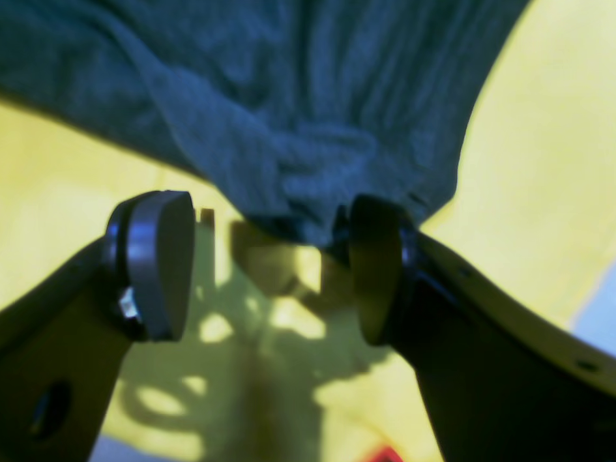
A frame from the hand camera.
Distance of the spot at pixel (502, 62) from the lens?
[A] 528 millimetres
[B] 196 millimetres
[C] 322 millimetres
[D] 865 millimetres
[B] 196 millimetres
Distance of the spot at pixel (432, 361) from the lens?
[A] 82 millimetres
[B] 368 millimetres
[C] 174 millimetres
[A] 82 millimetres
Distance of the spot at pixel (66, 17) from the lens?
[A] 133 millimetres
[B] 229 millimetres
[A] 133 millimetres
Distance of the spot at pixel (296, 165) from the lens?
[A] 86 millimetres
[B] 170 millimetres
[C] 334 millimetres
[B] 170 millimetres
Distance of the spot at pixel (469, 249) from the lens?
[A] 1085 millimetres
[B] 633 millimetres
[C] 215 millimetres
[D] 369 millimetres
[C] 215 millimetres
Distance of the spot at pixel (4, 167) from the lens?
[A] 90 millimetres
[B] 58 millimetres
[C] 138 millimetres
[C] 138 millimetres
